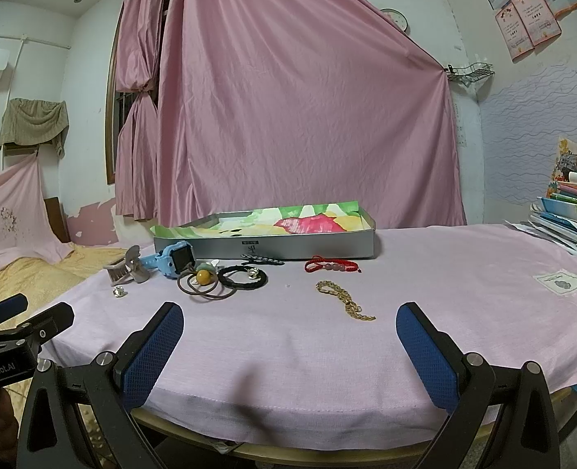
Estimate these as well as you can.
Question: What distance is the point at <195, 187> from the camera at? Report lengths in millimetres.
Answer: It's about 1148 millimetres away.

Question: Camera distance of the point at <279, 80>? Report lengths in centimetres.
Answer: 110.6 centimetres, roughly.

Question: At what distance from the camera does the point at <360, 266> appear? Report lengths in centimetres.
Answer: Maybe 29.6 centimetres.

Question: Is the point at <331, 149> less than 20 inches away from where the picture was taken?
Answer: No.

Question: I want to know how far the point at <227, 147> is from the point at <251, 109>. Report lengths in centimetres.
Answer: Somewhere around 23.1 centimetres.

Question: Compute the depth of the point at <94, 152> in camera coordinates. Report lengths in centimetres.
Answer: That's 155.9 centimetres.

